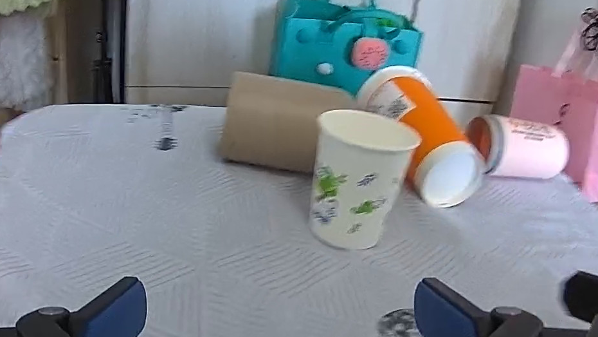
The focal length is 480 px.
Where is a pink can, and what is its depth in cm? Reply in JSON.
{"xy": [514, 147], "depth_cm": 43.1}
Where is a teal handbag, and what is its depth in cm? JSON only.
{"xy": [328, 42], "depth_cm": 90.3}
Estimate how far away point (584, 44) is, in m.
0.91
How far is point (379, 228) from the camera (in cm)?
32.2
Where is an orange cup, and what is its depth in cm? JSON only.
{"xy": [446, 171], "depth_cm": 37.4}
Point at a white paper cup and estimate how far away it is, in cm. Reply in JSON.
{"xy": [364, 153], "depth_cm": 28.5}
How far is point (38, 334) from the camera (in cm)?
8.4
